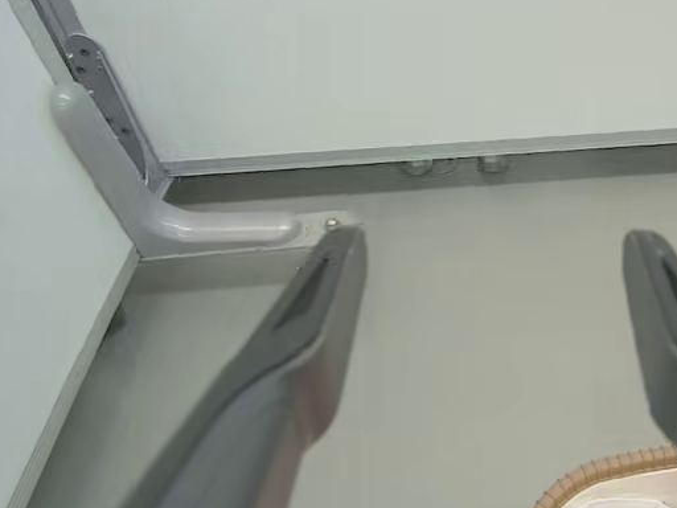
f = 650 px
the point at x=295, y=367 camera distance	3 in.
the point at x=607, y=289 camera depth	24 in.
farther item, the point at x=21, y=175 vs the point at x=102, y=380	The point at x=102, y=380.
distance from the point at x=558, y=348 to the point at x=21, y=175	18 in.
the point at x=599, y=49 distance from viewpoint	23 in.
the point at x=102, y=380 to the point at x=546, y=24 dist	21 in.
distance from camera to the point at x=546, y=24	23 in.
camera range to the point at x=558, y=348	23 in.
